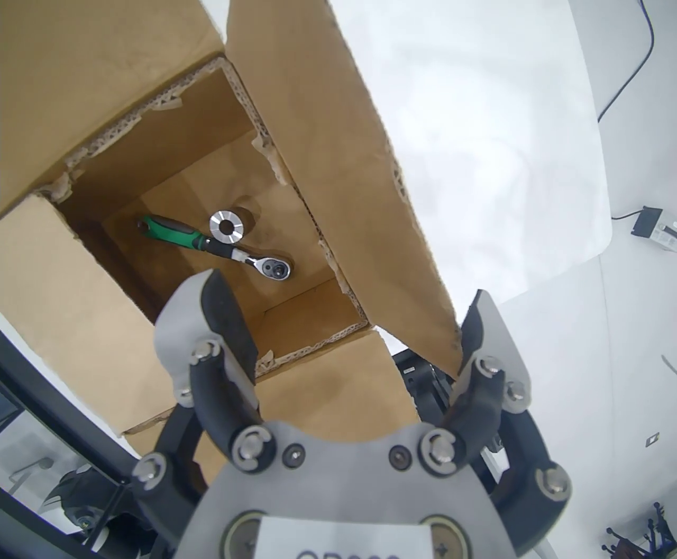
**Question:** Quick one: depth of the brown cardboard box at [174, 160]? Answer in a sentence.
**Answer:** I'd say 11 in.

**Question:** The point at [436, 178] and the point at [343, 424]: distance? Tell me briefly.
**Answer:** Approximately 13 in.

**Question:** Can you tell how far the point at [436, 178] is from the camera? Answer in a sentence.
**Answer:** The depth is 14 in.

**Question:** between the point at [378, 58] and the point at [343, 424] which is further from camera
Answer in a sentence.
**Answer:** That would be the point at [378, 58].

**Question:** Work out how far the point at [576, 134] is from the camera's viewpoint. Tell me briefly.
**Answer:** 13 in, roughly.

**Question:** How far is the point at [126, 418] from where the picture was taken? Tell me briefly.
**Answer:** Around 10 in.

**Question:** Report the depth value at the point at [310, 279]. Tell me briefly.
**Answer:** Approximately 15 in.

